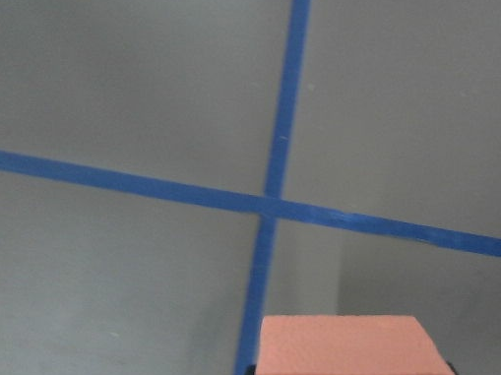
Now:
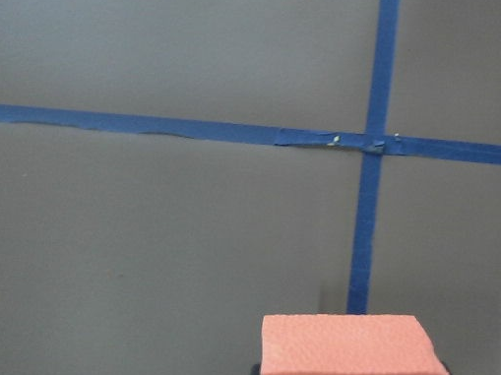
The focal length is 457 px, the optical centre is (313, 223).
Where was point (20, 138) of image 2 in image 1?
out of view
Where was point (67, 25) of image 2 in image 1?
out of view
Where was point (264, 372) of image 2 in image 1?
moved
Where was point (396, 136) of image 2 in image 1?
out of view
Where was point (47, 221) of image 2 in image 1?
out of view
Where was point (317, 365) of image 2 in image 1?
moved
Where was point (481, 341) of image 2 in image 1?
out of view
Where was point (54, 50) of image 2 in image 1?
out of view
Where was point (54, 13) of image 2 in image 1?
out of view
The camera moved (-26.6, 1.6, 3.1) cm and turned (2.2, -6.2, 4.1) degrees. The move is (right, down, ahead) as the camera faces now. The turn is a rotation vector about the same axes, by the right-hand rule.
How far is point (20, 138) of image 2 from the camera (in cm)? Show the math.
Match in image 1: out of view, so can't triangulate
Depth ≈ 24.6 cm
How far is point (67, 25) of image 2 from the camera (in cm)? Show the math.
Match in image 1: out of view, so can't triangulate
Depth ≈ 24.9 cm
